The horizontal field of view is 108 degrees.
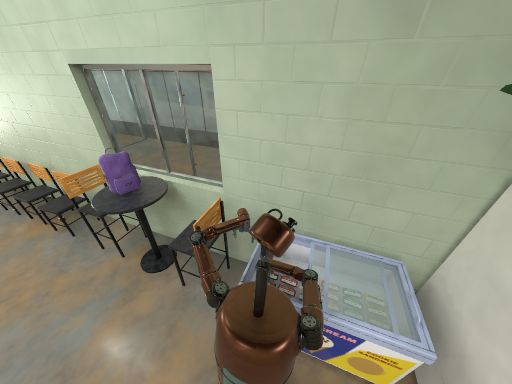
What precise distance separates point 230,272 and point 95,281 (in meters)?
1.57

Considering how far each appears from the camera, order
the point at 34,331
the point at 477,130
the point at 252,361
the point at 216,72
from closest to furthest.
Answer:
the point at 252,361
the point at 477,130
the point at 216,72
the point at 34,331

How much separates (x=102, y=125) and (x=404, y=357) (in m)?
3.43

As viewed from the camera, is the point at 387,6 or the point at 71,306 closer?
the point at 387,6

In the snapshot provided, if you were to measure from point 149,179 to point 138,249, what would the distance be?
3.714 ft

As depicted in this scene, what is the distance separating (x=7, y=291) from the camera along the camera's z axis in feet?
6.81

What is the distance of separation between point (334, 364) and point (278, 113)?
2.03 m

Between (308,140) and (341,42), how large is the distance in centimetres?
57.6

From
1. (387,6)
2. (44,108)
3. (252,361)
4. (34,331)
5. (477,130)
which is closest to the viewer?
(252,361)

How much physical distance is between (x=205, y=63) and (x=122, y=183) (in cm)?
129.3

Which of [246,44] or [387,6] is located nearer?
[387,6]

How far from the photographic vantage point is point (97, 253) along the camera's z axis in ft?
8.27

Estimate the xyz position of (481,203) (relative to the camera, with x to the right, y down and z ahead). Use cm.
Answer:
(145.6, 7.4, 120.6)

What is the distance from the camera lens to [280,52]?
3.855 ft

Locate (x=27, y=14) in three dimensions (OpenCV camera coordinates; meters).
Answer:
(-2.064, -1.604, 1.688)

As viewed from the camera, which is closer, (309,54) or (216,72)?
(309,54)

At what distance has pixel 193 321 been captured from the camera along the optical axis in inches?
72.86

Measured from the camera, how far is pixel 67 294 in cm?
205.7

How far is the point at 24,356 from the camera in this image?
1.61 metres

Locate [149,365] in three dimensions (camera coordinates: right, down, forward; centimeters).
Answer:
(-89.5, 145.8, 157.0)

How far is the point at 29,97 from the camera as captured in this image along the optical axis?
7.485 feet

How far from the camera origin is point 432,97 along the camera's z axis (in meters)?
1.04

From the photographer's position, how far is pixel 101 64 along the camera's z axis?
179.5 centimetres
